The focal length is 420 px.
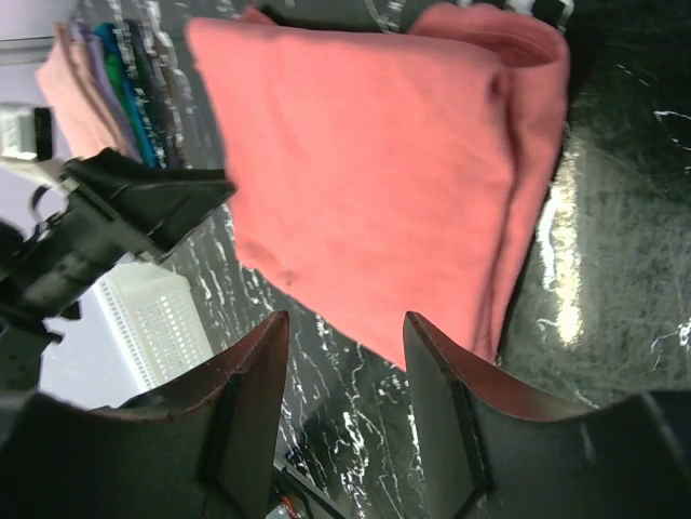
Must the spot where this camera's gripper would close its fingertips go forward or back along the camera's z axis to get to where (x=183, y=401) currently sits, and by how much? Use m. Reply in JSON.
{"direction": "back", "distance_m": 0.077}

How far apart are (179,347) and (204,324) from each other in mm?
57

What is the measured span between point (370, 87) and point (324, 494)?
0.572 m

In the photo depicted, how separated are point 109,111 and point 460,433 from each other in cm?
60.2

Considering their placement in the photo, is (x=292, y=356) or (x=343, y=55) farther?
(x=292, y=356)

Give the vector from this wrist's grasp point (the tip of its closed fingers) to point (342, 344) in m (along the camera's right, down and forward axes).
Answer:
(-0.005, 0.055, 0.243)

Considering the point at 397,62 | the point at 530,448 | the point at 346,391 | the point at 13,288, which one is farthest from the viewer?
the point at 346,391

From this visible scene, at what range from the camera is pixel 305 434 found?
55.8 cm

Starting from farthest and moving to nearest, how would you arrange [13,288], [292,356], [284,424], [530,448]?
[284,424]
[292,356]
[13,288]
[530,448]

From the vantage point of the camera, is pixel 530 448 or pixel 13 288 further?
pixel 13 288

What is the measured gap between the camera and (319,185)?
27.9 cm

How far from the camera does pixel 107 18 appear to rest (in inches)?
20.27

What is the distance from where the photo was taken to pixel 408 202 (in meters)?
0.232

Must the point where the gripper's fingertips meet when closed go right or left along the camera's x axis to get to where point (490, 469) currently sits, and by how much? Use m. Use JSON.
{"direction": "right", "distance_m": 0.022}

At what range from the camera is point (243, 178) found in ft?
1.139

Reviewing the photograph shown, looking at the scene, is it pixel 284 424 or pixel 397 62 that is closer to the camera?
pixel 397 62

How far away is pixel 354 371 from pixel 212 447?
1.104 feet

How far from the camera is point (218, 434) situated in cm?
7.1

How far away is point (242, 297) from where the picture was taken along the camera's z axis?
0.536 meters

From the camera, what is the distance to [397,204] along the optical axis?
238mm

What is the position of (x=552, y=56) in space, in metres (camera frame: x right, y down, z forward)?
(0.079, -0.081, 0.163)

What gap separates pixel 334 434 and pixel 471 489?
44.9 centimetres

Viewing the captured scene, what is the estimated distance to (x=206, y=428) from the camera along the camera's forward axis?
64 millimetres

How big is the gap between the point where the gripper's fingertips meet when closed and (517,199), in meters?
0.105

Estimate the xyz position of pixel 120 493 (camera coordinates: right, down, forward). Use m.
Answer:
(-0.026, 0.026, 0.047)

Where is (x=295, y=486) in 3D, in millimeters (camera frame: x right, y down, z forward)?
(-87, 354, 671)

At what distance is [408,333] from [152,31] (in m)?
0.457
